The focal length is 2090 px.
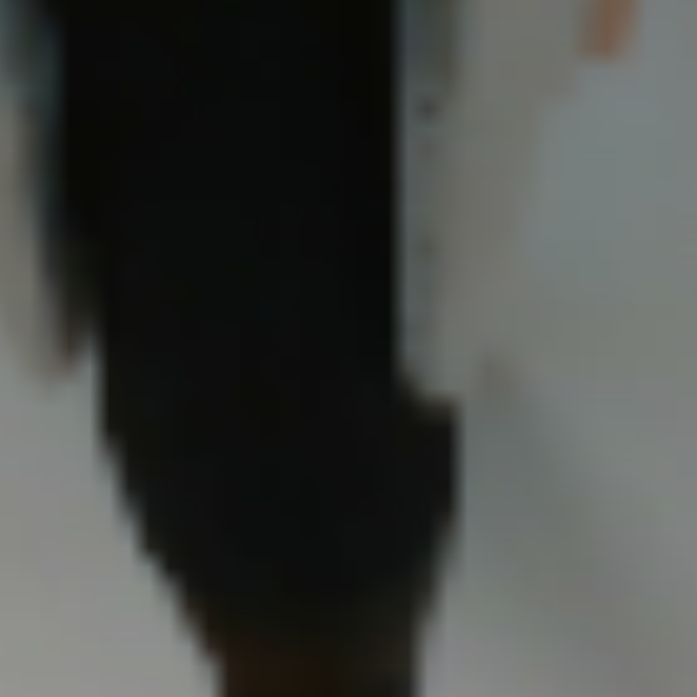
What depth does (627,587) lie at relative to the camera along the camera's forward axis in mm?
334

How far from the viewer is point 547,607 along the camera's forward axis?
0.332m

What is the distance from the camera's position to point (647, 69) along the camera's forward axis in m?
0.285

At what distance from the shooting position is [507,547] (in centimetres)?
32.7

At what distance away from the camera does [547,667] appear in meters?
0.339

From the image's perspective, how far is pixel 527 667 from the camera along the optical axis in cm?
33.8

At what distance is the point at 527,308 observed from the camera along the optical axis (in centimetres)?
30.5

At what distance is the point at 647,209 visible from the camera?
297 millimetres

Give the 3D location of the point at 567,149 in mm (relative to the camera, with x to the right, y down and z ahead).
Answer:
(31, -28, 293)

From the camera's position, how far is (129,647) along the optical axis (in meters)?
0.334

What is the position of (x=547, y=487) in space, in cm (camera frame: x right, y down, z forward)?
(3.0, 2.1, 32.2)
